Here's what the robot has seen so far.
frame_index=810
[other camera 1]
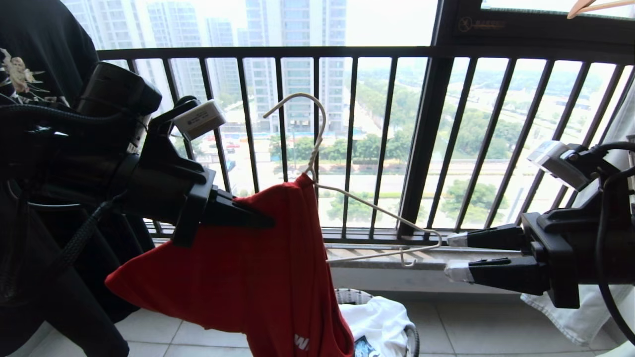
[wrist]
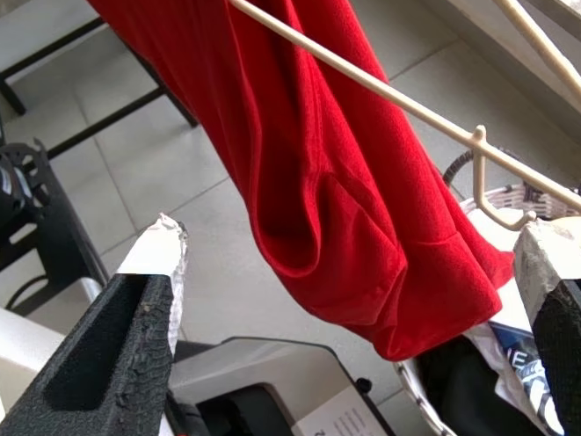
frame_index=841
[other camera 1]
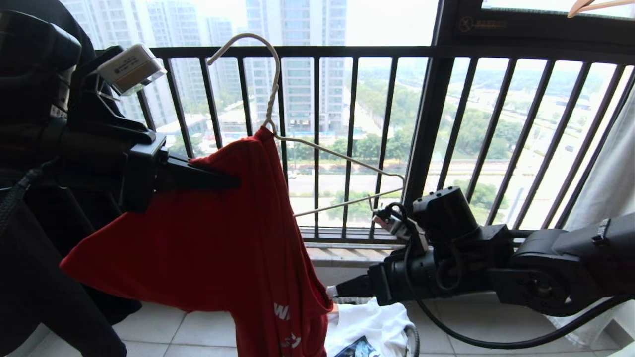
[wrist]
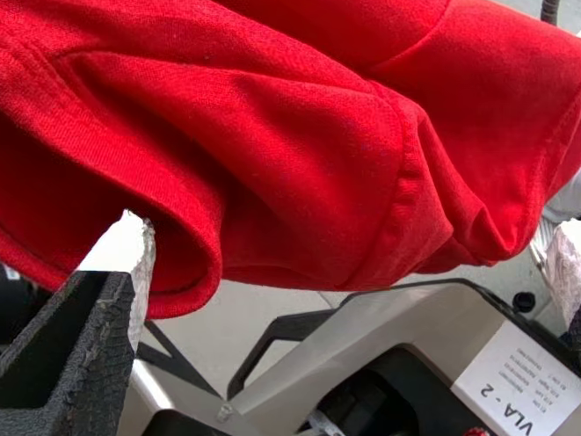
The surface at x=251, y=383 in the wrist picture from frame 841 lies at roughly 29.4in from the camera.
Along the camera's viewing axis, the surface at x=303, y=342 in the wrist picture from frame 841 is 28.8in out.
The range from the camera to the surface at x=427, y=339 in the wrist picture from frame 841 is 24.3in.
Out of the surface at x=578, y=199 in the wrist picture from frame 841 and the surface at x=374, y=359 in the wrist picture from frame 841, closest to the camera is the surface at x=578, y=199 in the wrist picture from frame 841.
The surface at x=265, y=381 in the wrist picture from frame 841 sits 29.0in from the camera.
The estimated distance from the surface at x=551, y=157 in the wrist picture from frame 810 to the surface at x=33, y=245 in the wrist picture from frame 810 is 37.2in.
